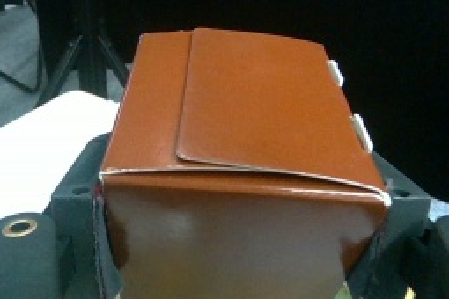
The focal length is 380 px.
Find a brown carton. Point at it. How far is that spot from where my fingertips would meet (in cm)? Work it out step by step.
Where the fingertips would meet: at (220, 155), depth ≈ 11.2 cm
Brown carton: at (247, 197), depth ≈ 7.3 cm
Ahead = object depth - fingertip depth = 7.3 - 11.2 = -3.9 cm
Right of the fingertips ≈ 0.2 cm
Down from the fingertips ≈ 0.8 cm
Total distance = √(ahead² + right² + down²) = √((-3.9)² + 0.2² + 0.8²) = 4.0 cm
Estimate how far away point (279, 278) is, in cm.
8.7
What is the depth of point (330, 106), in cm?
9.3
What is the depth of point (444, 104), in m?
0.966
